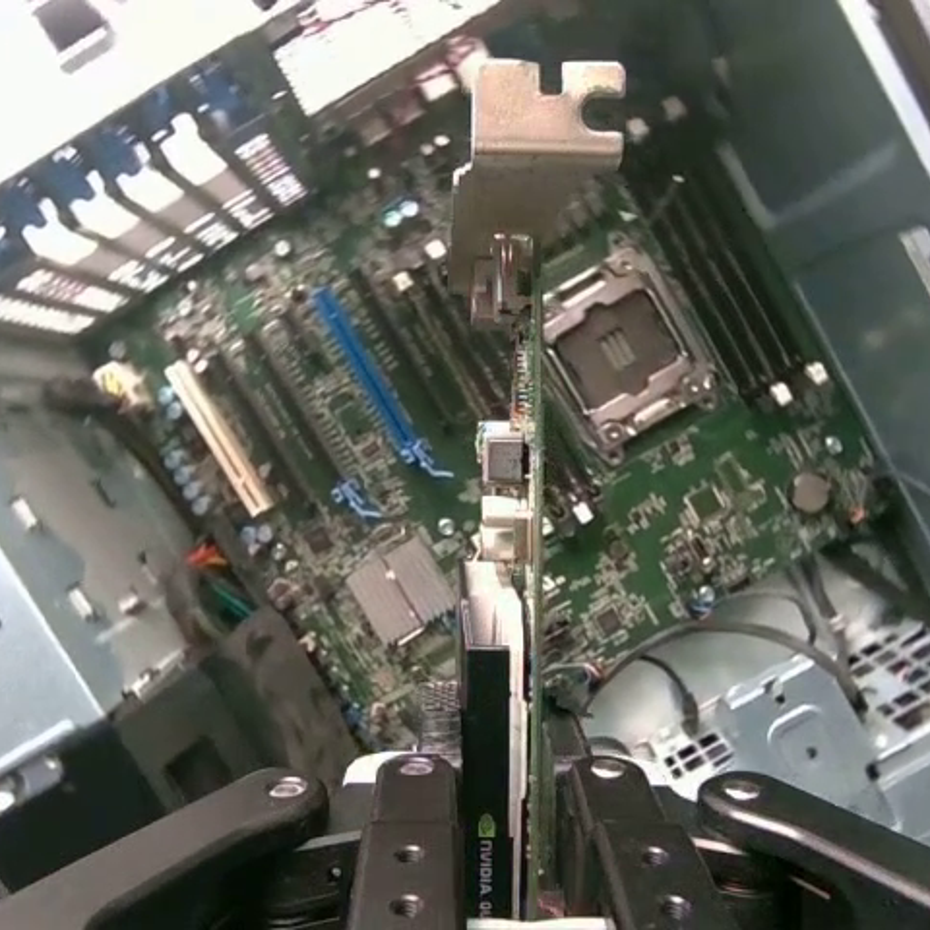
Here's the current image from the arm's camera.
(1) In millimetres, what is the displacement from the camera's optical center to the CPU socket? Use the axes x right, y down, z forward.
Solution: (85, -59, 388)
